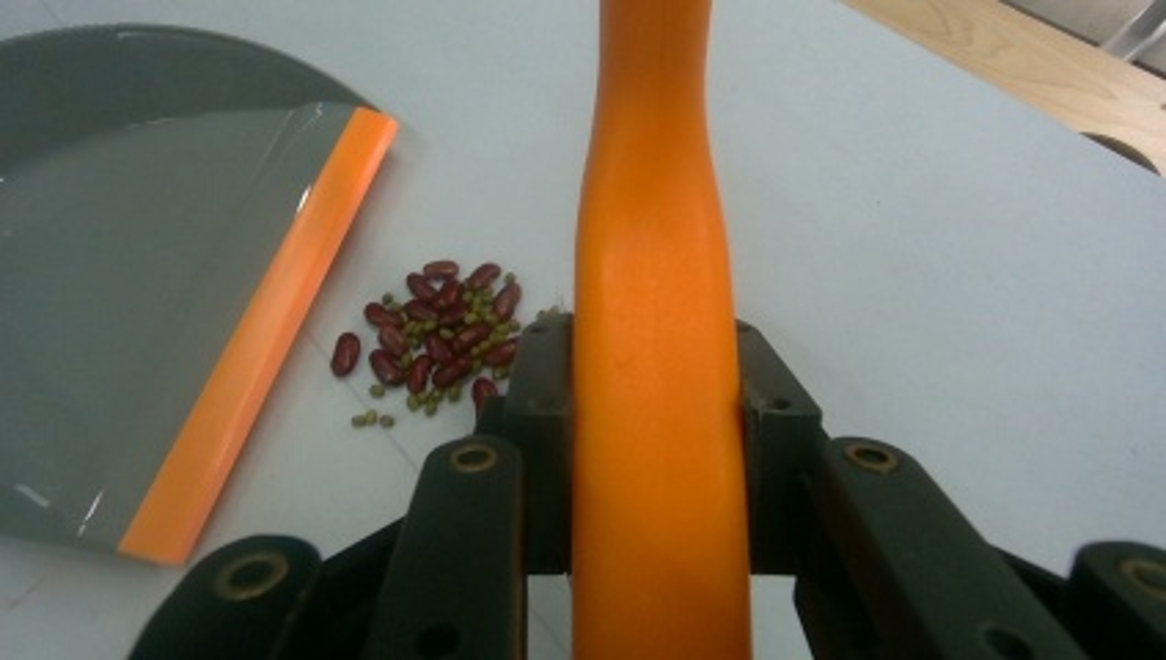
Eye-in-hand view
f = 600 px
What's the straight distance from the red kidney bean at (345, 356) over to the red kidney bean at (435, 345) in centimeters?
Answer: 3 centimetres.
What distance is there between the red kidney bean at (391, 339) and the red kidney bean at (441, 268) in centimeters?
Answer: 3 centimetres.
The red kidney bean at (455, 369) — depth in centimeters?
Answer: 20 centimetres.
